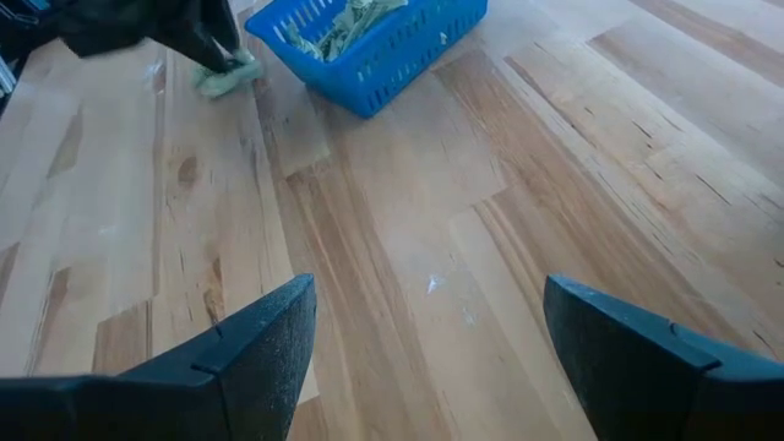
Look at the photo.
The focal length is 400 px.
Q: Which way, and how far, should the hand shift sideways to be centered on the bin at (349, 26)?
A: Left by 47 millimetres.
Q: Along the direction of approach, how far does the bin at (349, 26) lie ahead of the tips?
A: 218 millimetres.
